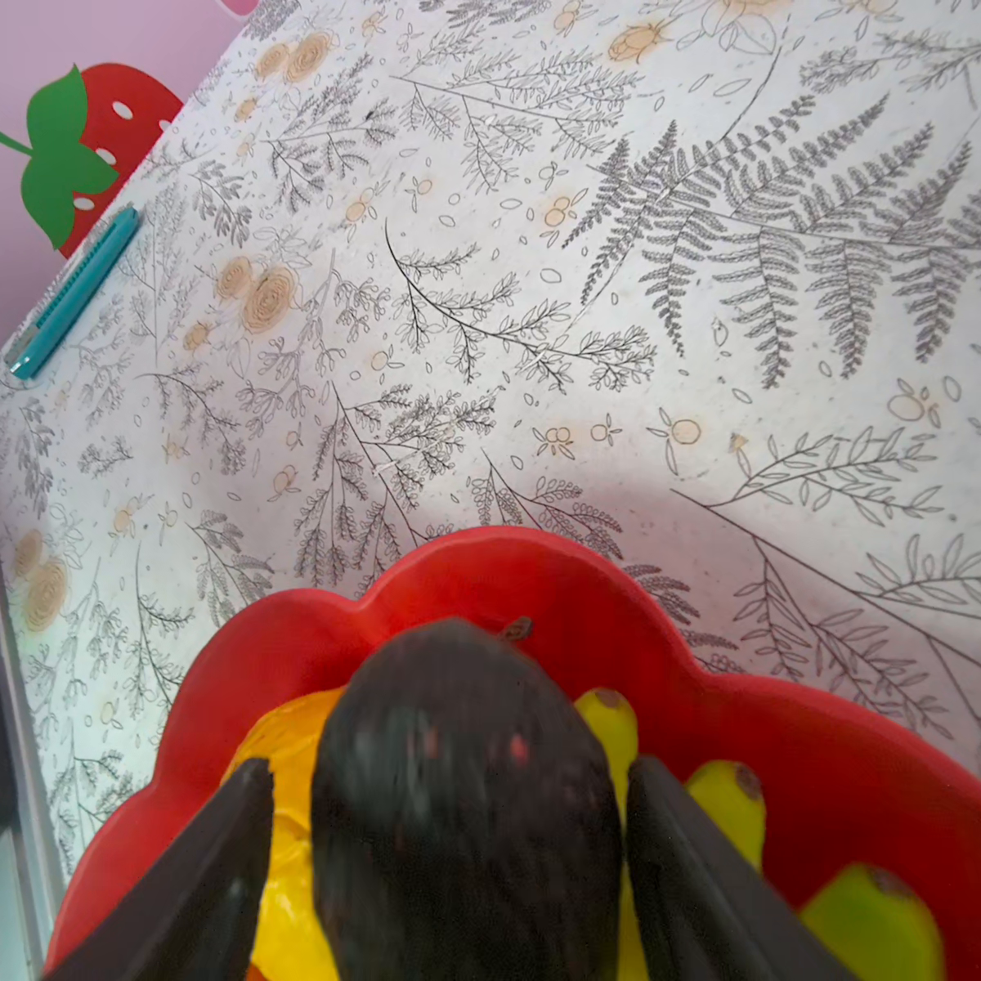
From fingertips to the black avocado near (463, 790), what's the distance? Use a full sentence.

Measured from the fingertips, the black avocado near (463, 790) is 0.017m away.

How far is the red scalloped fruit bowl near (864, 766) laterally from where the fingertips are? Use a full sentence.

To be in line with the red scalloped fruit bowl near (864, 766), the fingertips should slide 0.073m to the right.

